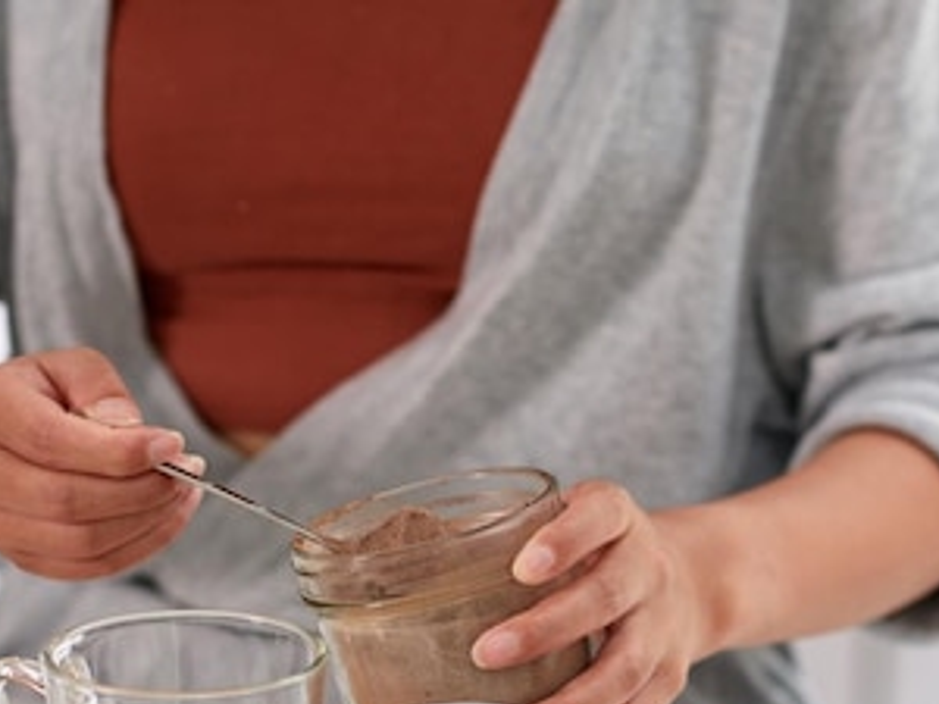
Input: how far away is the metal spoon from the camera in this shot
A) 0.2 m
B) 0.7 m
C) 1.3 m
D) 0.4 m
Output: C
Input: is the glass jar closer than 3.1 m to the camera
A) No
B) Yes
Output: B
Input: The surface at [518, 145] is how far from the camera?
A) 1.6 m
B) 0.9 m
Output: A
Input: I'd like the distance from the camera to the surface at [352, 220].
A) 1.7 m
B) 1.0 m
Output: A
